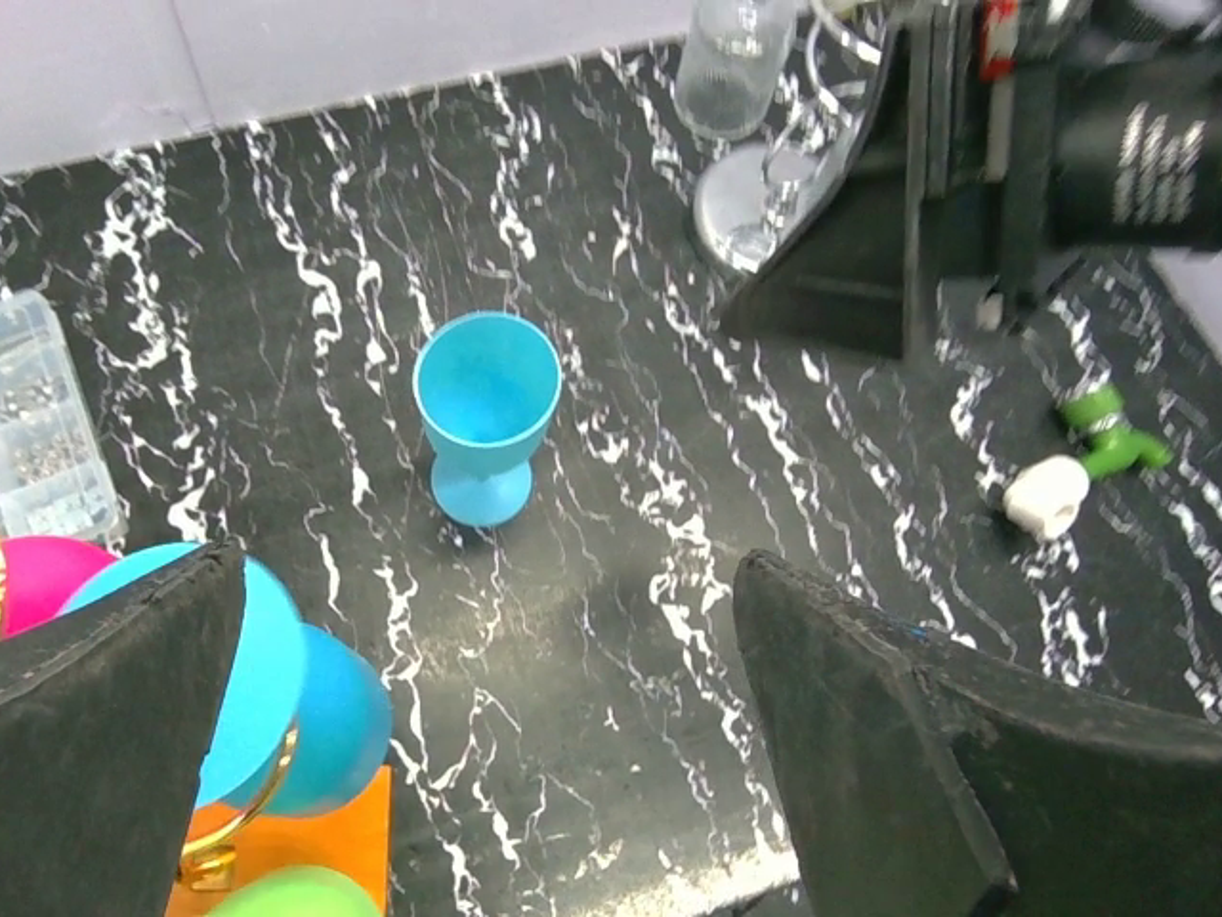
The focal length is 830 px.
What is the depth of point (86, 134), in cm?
69.0
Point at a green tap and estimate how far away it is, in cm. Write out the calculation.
Location: (1123, 447)
Edges: (1095, 384), (1130, 467)
Size in pixels = √((1130 - 1095)² + (467 - 384)²) = 90 px
True size ≈ 6.8 cm
Distance = focal length × true size / size in pixels = 830 × 6.8 / 90 = 62.7 cm
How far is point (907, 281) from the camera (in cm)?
24.2
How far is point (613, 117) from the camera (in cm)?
74.7
